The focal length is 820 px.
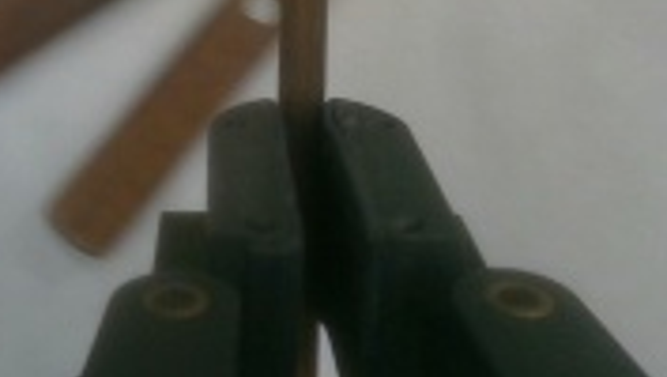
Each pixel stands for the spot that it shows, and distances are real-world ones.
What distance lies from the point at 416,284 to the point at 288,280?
0.036ft

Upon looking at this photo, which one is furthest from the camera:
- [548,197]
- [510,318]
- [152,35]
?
[548,197]

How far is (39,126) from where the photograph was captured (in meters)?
0.167

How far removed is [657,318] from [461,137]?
6.2 cm

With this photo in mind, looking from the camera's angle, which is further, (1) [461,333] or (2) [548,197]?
(2) [548,197]

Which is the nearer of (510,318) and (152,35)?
(510,318)

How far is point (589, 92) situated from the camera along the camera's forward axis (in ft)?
0.630

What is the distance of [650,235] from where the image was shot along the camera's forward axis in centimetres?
19.8

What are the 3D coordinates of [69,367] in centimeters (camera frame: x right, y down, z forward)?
(-5.6, 3.8, 17.3)

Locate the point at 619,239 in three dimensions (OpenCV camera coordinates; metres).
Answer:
(0.064, 0.011, 0.197)

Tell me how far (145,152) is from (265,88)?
0.094 ft

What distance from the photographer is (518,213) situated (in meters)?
0.191

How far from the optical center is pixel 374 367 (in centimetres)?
7.5

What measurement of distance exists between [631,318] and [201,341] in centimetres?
15.6

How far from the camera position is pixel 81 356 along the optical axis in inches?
6.83

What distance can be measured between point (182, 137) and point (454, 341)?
0.343ft

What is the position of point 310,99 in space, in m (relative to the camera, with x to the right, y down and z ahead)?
(-0.003, -0.010, 0.090)

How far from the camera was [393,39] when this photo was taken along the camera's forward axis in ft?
0.596

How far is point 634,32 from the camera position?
19.3cm

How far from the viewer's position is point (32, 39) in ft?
0.512

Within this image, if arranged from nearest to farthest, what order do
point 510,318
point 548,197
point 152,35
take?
1. point 510,318
2. point 152,35
3. point 548,197

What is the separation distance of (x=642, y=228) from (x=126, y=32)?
0.407 ft
